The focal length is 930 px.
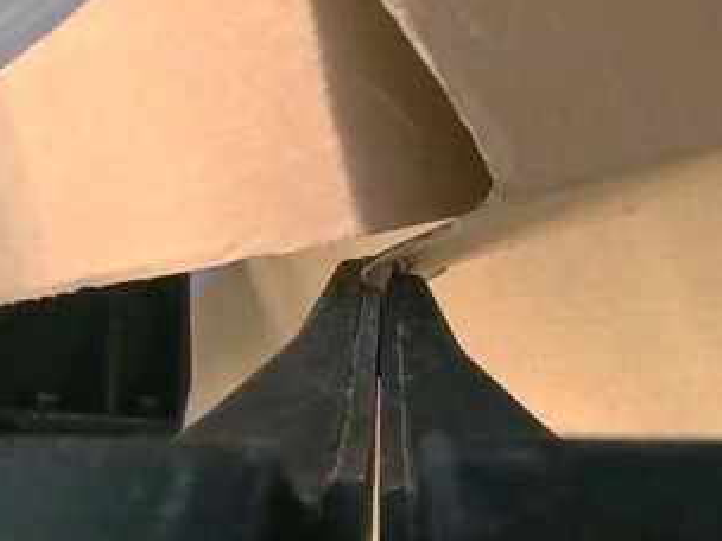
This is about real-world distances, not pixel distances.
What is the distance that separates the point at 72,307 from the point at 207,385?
0.102m

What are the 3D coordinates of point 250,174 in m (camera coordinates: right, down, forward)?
(-0.015, -0.013, 0.128)

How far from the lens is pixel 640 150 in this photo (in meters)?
0.124

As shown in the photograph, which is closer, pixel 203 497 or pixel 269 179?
pixel 203 497

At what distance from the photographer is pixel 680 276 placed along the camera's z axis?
191 mm

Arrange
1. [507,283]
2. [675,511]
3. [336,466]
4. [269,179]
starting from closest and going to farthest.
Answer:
1. [675,511]
2. [336,466]
3. [269,179]
4. [507,283]

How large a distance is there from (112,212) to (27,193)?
37 mm

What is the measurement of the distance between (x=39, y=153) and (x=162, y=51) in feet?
0.177

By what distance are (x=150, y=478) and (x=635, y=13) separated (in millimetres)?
122

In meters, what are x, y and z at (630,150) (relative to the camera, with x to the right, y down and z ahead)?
(0.036, -0.016, 0.123)

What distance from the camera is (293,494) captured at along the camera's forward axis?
0.042 metres

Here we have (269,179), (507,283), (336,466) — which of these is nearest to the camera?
(336,466)

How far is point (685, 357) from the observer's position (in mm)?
197

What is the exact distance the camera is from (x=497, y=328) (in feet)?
0.771

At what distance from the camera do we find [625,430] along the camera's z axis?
0.216 m

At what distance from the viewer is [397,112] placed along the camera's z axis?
11.4cm

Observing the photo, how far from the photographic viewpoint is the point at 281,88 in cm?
11.9

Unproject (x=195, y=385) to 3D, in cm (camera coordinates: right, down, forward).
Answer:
(-6.2, 4.3, 35.9)

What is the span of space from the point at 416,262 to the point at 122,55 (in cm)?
5.8

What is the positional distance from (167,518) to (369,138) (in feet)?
0.271

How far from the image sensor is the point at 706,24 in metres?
0.145

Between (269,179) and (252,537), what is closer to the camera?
(252,537)

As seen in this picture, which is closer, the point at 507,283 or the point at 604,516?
the point at 604,516
